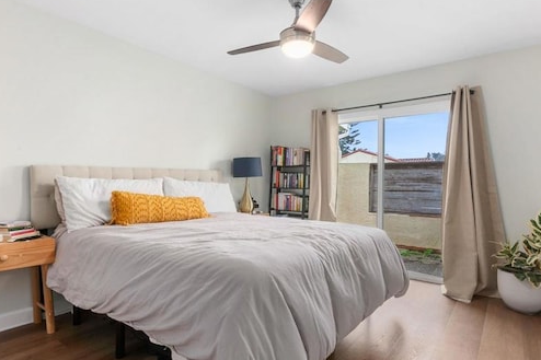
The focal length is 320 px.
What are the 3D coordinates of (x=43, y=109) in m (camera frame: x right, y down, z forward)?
(-1.81, -0.56, 2.54)

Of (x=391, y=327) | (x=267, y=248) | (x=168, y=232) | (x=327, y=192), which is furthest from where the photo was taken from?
(x=327, y=192)

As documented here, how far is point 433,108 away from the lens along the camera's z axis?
3.64 m

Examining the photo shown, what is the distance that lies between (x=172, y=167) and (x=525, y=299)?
3484mm

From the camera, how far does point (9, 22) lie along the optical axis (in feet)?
7.76

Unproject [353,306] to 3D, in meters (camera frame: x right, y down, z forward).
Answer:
(0.44, 0.68, 1.70)

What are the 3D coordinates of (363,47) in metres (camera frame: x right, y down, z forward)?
(0.90, -1.29, 3.14)

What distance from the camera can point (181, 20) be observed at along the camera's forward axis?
2657 mm

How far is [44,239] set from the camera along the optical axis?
2.24m

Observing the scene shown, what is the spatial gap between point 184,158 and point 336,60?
6.54 ft

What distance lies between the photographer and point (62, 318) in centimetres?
254

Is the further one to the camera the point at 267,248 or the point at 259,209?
the point at 259,209

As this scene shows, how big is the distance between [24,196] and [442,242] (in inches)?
150

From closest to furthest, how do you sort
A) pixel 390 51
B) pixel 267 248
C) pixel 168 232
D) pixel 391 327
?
pixel 267 248, pixel 168 232, pixel 391 327, pixel 390 51

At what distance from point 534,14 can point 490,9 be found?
403mm

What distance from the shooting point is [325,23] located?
8.79 ft

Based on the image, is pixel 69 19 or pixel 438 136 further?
pixel 438 136

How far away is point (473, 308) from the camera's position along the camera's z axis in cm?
283

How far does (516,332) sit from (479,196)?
127cm

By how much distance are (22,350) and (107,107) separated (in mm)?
1987

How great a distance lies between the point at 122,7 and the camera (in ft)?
8.11

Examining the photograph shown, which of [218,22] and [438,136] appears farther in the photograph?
[438,136]

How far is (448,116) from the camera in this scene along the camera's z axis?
3.50 metres
